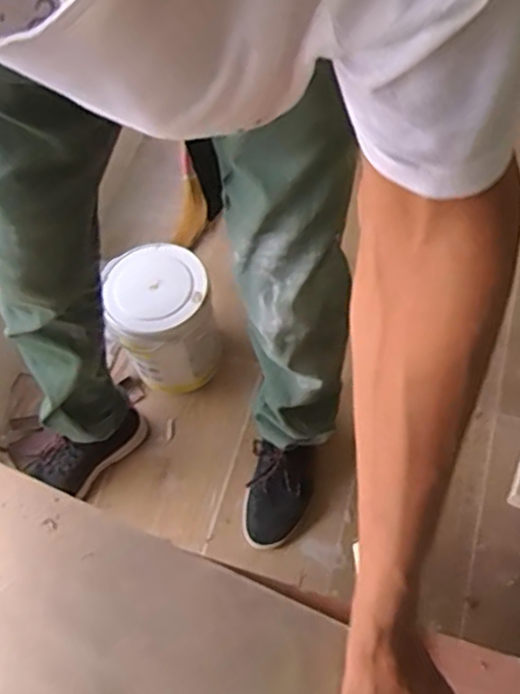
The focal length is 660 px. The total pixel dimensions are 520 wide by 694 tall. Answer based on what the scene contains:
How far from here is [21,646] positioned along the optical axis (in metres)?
0.53

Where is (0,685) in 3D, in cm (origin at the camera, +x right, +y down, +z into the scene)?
(-21.8, 28.6, 52.4)

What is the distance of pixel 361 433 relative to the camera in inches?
14.26

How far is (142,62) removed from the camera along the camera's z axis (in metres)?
0.22

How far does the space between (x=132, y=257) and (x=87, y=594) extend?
63.9 cm

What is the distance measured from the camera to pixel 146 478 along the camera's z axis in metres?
1.09

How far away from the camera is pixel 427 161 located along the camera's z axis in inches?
9.98

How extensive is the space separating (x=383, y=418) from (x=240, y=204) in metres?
0.31

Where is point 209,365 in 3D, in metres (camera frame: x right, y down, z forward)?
(-0.088, 0.037, 1.134)

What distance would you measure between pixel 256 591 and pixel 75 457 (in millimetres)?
600

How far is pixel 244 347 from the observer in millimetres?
1228

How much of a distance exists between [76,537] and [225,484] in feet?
1.68

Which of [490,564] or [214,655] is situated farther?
[490,564]

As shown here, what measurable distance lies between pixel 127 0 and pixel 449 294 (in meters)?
0.17

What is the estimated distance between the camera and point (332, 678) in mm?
538

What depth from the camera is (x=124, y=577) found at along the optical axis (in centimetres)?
56.3

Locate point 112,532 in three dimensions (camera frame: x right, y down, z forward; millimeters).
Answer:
(-135, 171, 583)

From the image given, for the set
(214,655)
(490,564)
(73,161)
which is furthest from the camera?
(490,564)

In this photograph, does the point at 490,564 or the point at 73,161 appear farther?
the point at 490,564

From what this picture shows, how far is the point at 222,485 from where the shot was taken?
1.08m

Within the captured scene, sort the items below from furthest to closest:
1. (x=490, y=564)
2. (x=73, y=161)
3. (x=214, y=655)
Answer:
1. (x=490, y=564)
2. (x=73, y=161)
3. (x=214, y=655)

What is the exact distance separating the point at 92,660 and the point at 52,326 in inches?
16.82
